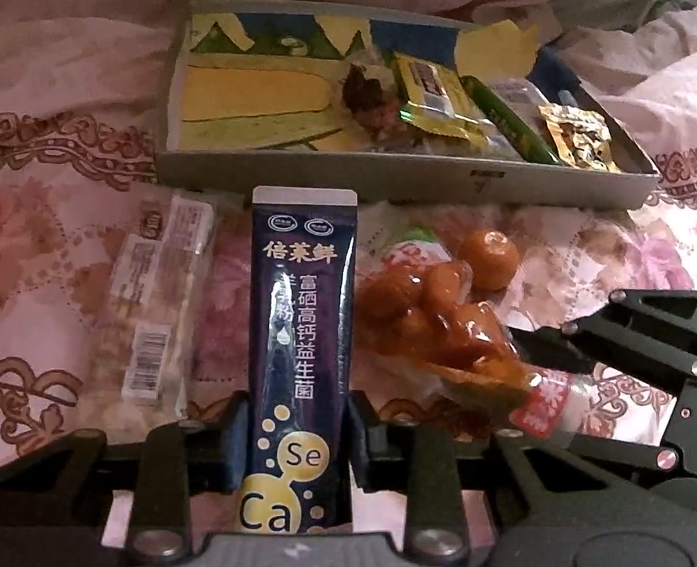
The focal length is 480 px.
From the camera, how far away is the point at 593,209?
1.022ft

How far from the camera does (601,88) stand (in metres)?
0.475

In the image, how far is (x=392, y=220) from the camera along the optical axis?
0.890ft

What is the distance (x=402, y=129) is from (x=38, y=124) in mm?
232

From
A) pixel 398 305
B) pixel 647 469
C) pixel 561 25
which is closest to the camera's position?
pixel 647 469

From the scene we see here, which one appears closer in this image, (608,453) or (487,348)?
(608,453)

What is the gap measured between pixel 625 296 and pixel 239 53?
0.350m

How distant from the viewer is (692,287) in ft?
0.933

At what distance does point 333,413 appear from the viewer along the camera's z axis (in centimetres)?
13.8

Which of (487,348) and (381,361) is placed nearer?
(487,348)

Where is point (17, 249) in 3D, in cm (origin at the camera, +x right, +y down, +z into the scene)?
(-17.0, -1.8, 20.4)

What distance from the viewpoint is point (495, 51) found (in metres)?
0.435

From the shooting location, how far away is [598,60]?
494mm

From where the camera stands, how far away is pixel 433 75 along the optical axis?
0.312 m

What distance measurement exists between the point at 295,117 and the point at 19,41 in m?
0.268

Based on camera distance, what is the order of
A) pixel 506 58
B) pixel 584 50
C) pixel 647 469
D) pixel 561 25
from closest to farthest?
pixel 647 469, pixel 506 58, pixel 584 50, pixel 561 25

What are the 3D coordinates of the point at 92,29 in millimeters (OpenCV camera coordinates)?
(-222, -230, 338)

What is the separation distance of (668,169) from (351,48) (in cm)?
32.3

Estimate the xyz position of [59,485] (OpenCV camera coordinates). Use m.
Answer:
(-0.048, 0.034, 0.064)

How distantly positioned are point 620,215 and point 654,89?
22.8 centimetres

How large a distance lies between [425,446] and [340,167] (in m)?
0.180

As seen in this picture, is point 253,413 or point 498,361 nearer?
point 253,413

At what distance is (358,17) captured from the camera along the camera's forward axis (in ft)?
1.370
